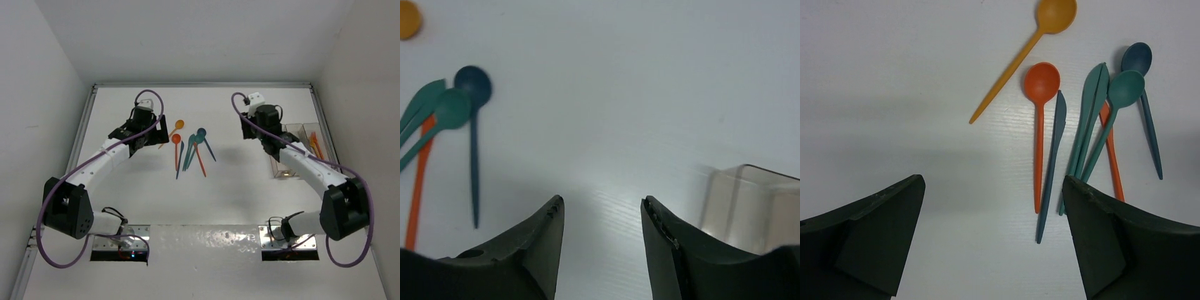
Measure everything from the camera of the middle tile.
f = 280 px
Is the distance from the camera to the spot at (665,39) greater than the distance to the spot at (479,226)? Return a boolean.
true
Is the distance from the camera to the spot at (657,227) greater than the distance to the spot at (696,63)? Return a boolean.
false
Next, the distance between the spot at (463,31) and the spot at (657,227).
about 33.4cm
Estimate how far from the lens the spot at (649,148) is.
about 31.8cm
Give me the range from the camera to the spot at (463,31).
about 32.8cm
What's the z-distance of the spot at (469,123) from the camera?
about 30.6cm
